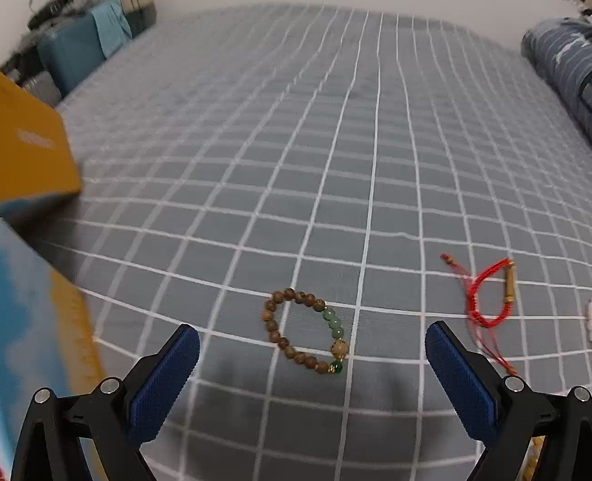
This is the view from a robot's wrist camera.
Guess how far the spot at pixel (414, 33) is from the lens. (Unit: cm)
60.6 cm
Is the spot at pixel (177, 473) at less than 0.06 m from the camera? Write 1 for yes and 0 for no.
0
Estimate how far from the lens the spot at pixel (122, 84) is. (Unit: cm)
52.1 cm
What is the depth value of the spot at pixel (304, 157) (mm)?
305 mm
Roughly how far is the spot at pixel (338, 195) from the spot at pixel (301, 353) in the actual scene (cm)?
15.5 cm
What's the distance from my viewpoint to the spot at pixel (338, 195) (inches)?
10.5 in
